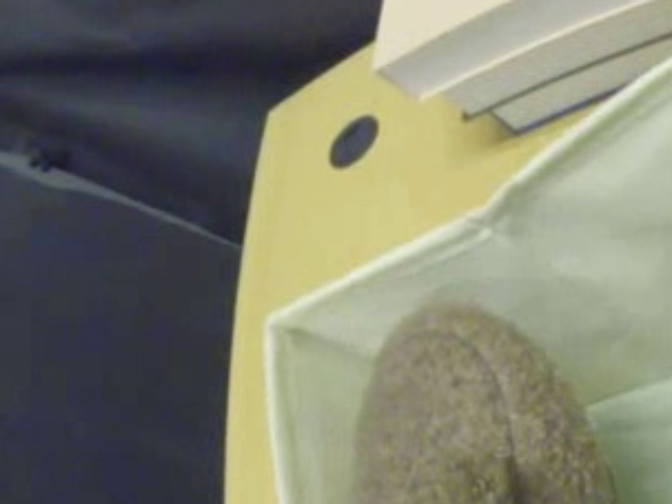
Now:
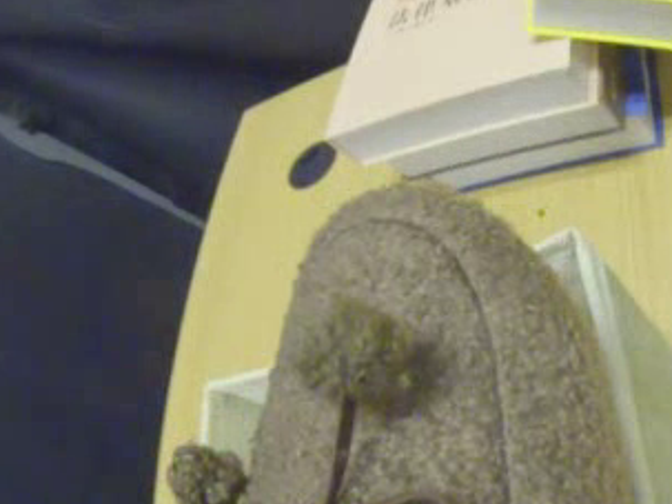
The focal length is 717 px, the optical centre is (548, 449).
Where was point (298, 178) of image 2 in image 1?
[340, 156]
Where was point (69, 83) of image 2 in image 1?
[75, 108]
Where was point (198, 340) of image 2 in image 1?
[256, 345]
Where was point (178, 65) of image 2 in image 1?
[188, 75]
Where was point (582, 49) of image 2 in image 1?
out of view
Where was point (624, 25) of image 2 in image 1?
out of view
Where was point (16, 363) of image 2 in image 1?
[59, 411]
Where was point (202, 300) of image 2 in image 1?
[255, 303]
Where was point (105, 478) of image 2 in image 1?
out of view
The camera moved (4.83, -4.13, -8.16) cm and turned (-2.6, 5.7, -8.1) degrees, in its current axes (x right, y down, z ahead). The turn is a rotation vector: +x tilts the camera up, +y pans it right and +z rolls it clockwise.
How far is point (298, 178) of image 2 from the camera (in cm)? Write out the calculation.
In image 1: (340, 156)
Lens distortion: too large to triangulate
Depth ≈ 58.2 cm
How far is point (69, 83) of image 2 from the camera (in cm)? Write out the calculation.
In image 1: (75, 108)
Lens distortion: too large to triangulate
Depth ≈ 57.6 cm
